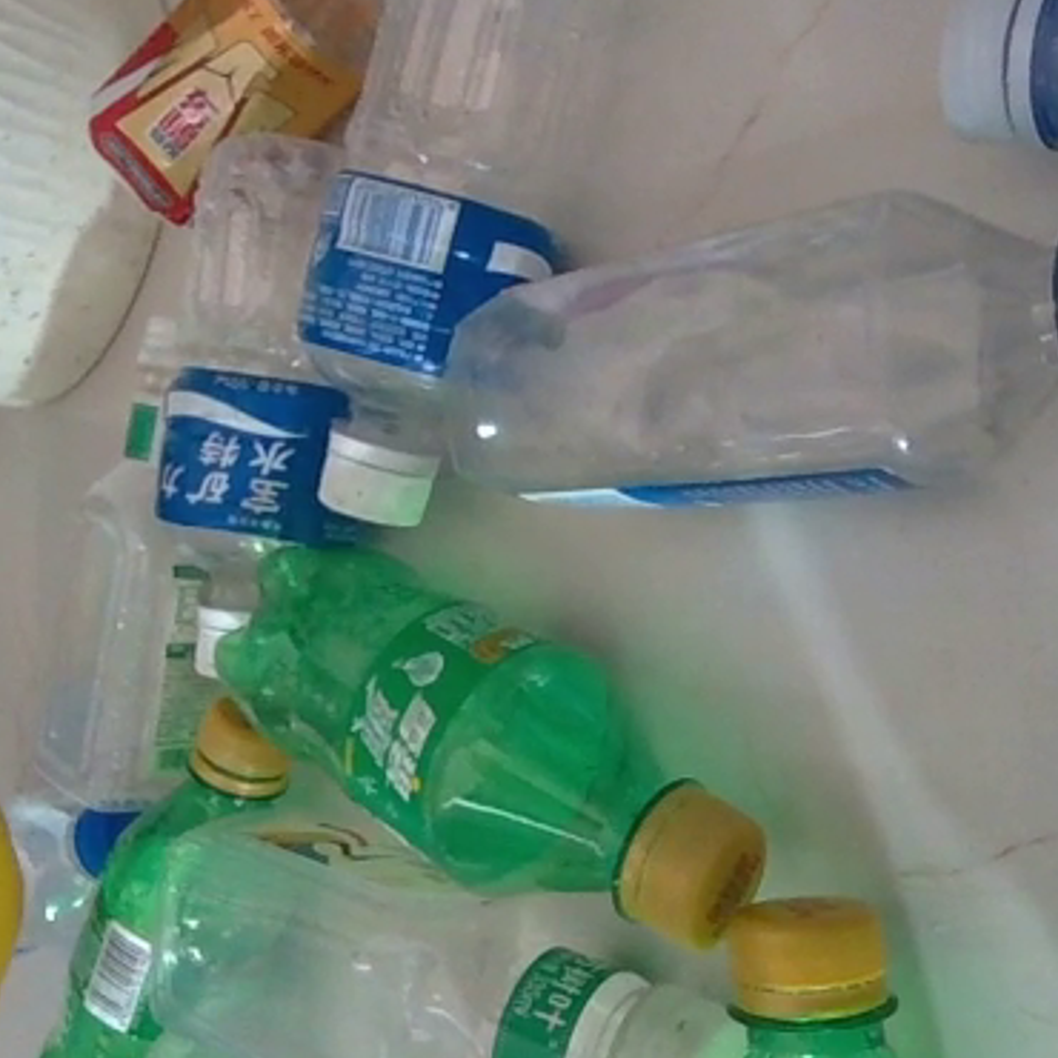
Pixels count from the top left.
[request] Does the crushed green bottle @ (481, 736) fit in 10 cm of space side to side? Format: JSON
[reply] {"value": true}
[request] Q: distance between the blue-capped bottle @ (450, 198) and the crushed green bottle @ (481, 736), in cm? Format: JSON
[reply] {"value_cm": 12.9}
